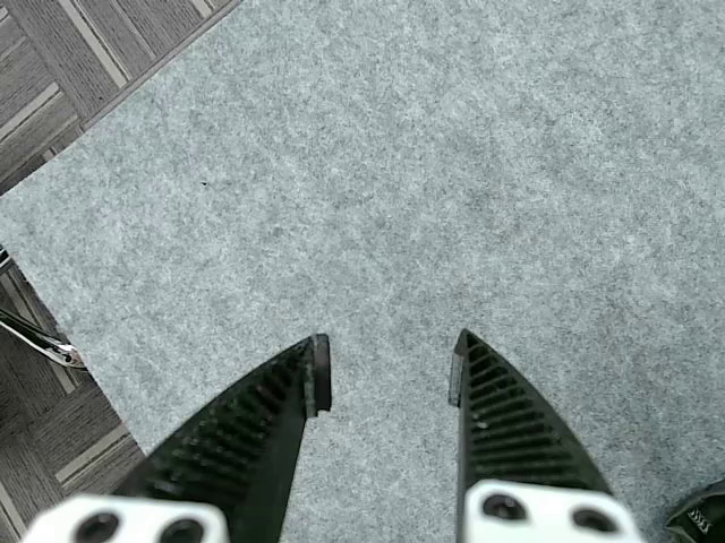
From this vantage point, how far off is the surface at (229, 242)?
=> 28.1 cm
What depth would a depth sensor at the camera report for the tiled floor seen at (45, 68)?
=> 114.8 cm
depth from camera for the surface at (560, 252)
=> 25.0 cm
